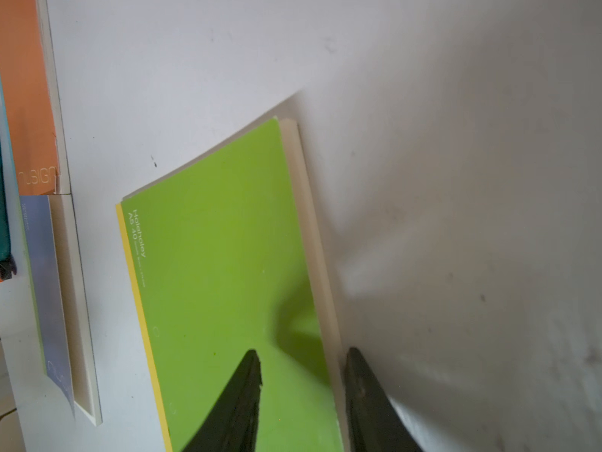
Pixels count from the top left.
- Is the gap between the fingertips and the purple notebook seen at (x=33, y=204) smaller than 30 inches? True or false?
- True.
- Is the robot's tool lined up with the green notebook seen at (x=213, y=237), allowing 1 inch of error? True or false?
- False.
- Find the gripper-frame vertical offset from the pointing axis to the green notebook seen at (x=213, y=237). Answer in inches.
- Up by 1.2 inches.
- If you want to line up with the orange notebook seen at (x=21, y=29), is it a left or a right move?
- Left.
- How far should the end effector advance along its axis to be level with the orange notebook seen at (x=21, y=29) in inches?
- ~8.4 inches.
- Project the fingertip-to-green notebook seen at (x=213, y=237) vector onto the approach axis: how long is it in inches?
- ~1.5 inches.
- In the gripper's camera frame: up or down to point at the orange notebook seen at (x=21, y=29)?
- Up.
